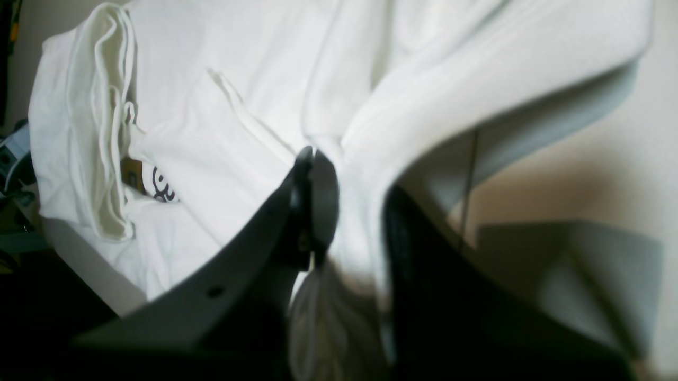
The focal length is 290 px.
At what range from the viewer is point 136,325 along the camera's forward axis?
4.8cm

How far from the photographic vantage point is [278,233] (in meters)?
0.07

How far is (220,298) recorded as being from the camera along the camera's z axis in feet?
0.18

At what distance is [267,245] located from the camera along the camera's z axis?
0.07m

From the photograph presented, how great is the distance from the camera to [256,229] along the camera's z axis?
7.7cm

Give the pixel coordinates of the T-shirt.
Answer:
(238, 80)

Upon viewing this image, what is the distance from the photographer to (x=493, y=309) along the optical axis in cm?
5.4
